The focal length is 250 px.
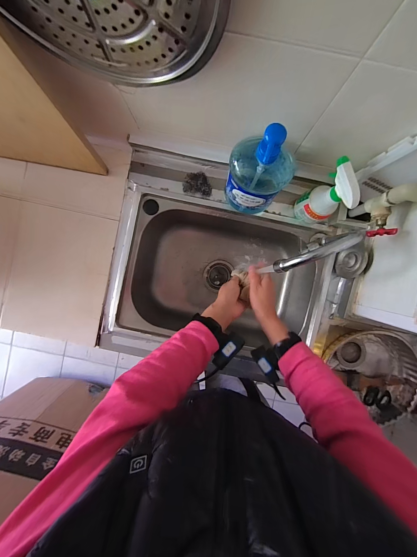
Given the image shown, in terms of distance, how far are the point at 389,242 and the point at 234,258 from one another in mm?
412

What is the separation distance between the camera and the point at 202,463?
8.92 inches

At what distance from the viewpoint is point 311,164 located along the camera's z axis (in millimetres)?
537

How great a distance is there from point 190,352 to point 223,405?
0.364ft

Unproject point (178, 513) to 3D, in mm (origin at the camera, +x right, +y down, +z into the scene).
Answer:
(-22, 176, 186)

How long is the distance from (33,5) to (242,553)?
0.557 metres

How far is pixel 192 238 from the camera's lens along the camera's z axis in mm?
797

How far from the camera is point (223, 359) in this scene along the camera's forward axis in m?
0.449

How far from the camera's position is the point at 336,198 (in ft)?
1.537

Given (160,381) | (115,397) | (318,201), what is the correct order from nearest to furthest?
(115,397), (160,381), (318,201)

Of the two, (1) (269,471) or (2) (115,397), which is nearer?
(1) (269,471)

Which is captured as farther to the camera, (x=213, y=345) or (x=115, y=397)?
(x=213, y=345)

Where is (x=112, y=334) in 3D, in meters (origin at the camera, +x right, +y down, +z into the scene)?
(-0.250, 0.146, 0.645)

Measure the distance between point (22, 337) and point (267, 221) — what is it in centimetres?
152.4

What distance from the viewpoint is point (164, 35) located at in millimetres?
277

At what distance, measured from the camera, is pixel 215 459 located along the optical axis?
0.234m

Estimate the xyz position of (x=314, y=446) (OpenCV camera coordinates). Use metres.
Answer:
(0.112, 0.177, 0.260)

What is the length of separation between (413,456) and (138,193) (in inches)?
37.24

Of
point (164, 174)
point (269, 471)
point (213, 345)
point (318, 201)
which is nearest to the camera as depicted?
point (269, 471)

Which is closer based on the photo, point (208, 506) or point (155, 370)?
point (208, 506)

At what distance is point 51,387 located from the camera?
1231 mm

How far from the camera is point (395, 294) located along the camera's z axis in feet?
1.542

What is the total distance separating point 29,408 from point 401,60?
1.663 m
